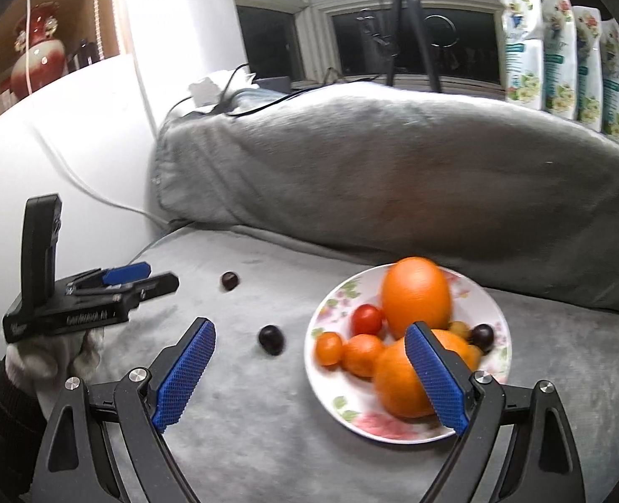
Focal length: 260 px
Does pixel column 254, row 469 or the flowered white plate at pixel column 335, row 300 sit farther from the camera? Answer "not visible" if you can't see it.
flowered white plate at pixel column 335, row 300
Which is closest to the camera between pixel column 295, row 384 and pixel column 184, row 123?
pixel column 295, row 384
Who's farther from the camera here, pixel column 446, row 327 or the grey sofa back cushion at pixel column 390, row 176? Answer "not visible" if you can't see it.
grey sofa back cushion at pixel column 390, row 176
